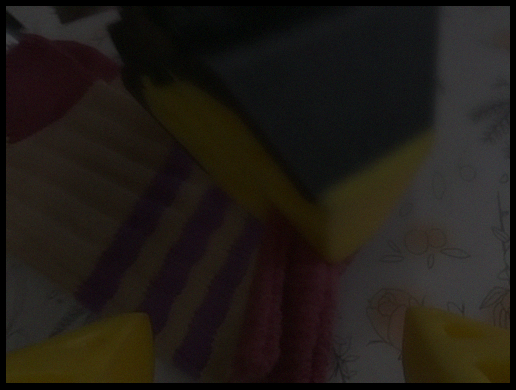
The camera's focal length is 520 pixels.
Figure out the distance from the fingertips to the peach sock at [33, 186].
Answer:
About 5.4 inches straight-line.
